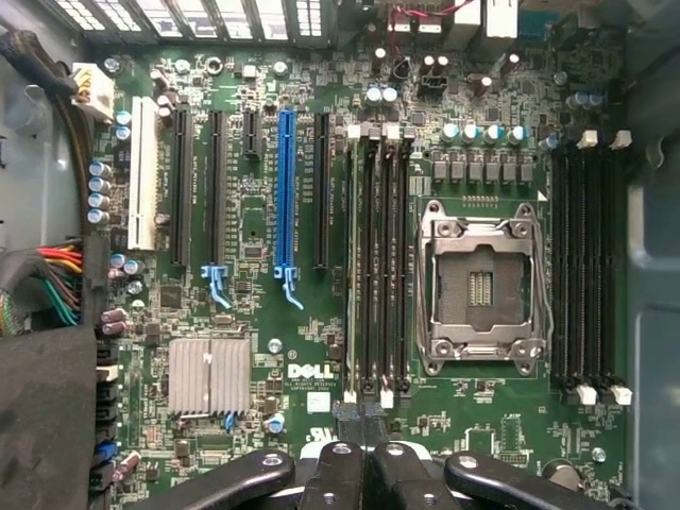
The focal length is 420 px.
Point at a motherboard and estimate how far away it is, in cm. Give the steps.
Location: (374, 227)
Opposite edges: (108, 275), (620, 265)
Size in the image = √((620 - 108)² + (275 - 265)²) = 512 px
True size ≈ 30.3 cm
Depth = focal length × true size / size in the image = 420 × 30.3 / 512 = 24.9 cm
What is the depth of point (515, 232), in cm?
24.7
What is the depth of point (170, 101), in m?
0.248
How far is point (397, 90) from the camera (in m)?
0.254
